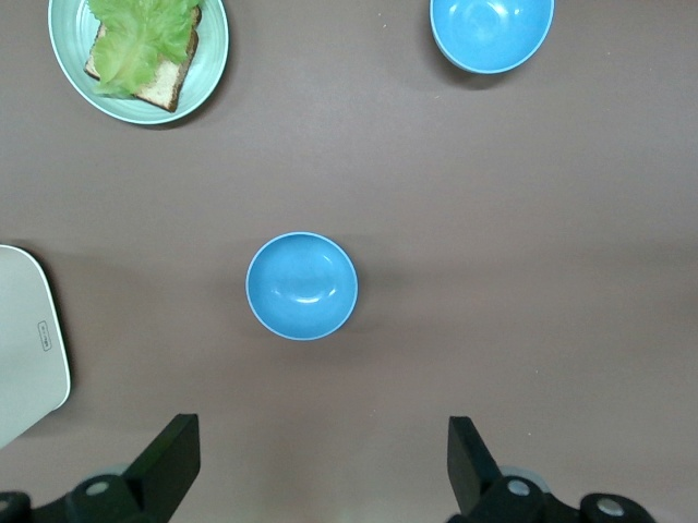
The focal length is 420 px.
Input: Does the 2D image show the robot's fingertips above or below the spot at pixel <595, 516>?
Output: above
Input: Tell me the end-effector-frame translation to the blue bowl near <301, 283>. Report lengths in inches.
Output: left by 2.2; up by 0.2; forward by 15.3
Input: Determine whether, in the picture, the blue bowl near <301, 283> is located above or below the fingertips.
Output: above
